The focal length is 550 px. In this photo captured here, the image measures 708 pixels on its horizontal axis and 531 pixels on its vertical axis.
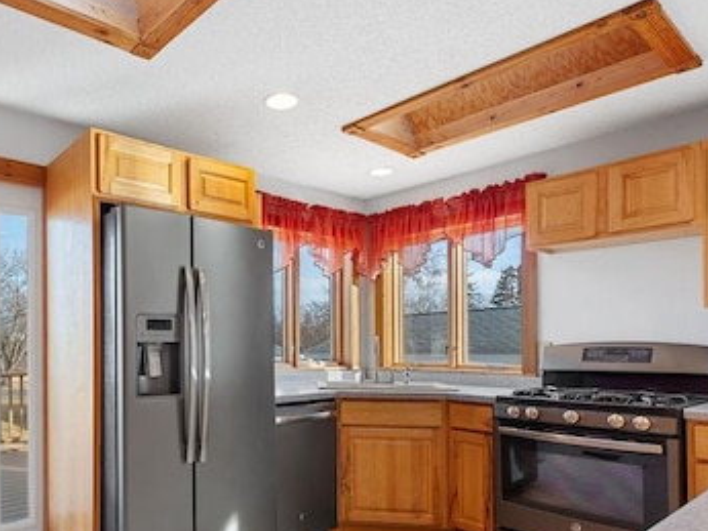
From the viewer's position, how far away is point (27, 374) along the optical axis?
255 centimetres

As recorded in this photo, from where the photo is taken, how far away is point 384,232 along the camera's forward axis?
4524 mm

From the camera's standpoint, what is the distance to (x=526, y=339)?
386cm

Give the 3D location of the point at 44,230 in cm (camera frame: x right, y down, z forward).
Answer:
(-165, -19, 269)

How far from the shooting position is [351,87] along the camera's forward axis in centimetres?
278

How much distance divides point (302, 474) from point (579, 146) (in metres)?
2.58

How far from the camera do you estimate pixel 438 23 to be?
232 cm

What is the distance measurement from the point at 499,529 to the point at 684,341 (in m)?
1.41

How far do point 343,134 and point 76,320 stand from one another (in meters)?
1.84

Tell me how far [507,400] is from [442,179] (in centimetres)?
181

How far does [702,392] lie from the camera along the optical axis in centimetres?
319

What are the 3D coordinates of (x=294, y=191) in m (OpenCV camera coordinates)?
(-0.48, -0.54, 4.22)

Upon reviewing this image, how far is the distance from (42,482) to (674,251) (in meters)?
3.63

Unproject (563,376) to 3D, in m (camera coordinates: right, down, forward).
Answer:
(1.20, 0.69, 3.59)

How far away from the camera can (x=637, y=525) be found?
273 cm

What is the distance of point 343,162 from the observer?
3843 mm

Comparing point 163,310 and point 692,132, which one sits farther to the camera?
point 692,132

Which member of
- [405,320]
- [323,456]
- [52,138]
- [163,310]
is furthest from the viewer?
[405,320]

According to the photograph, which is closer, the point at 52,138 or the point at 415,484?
the point at 52,138

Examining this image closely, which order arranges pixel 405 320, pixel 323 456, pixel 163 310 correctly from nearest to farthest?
pixel 163 310, pixel 323 456, pixel 405 320

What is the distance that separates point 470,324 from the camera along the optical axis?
420 cm

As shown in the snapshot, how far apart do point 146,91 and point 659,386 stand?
308cm

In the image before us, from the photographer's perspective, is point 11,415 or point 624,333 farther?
point 624,333
